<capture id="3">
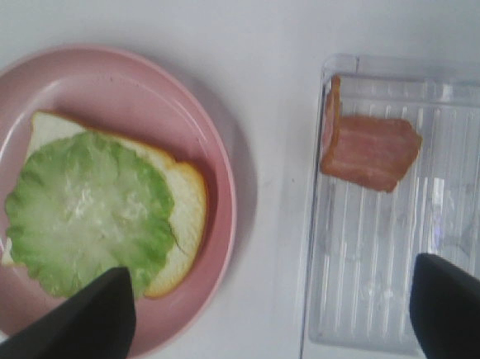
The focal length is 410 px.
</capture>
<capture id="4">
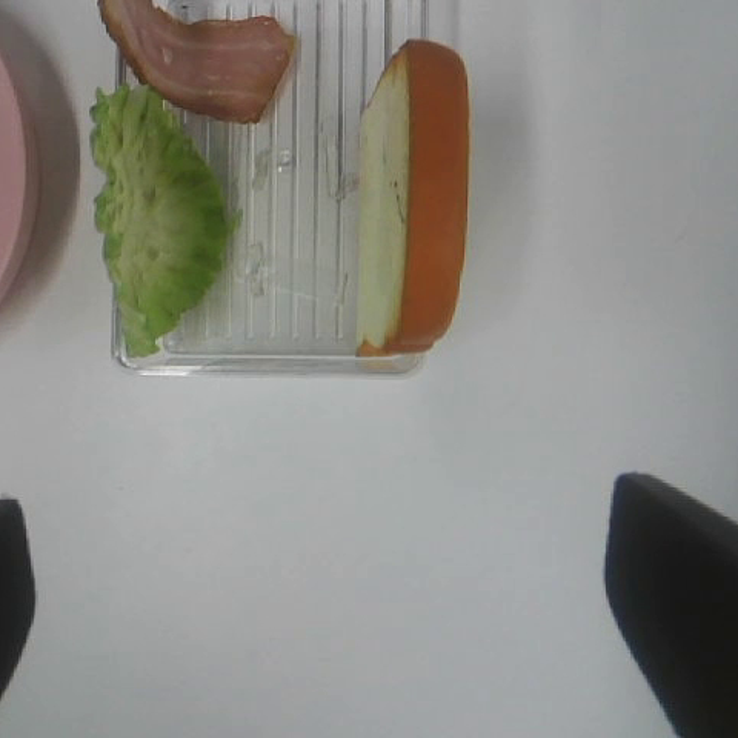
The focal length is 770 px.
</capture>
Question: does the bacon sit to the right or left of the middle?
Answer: Left

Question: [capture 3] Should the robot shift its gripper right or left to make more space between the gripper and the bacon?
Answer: Left

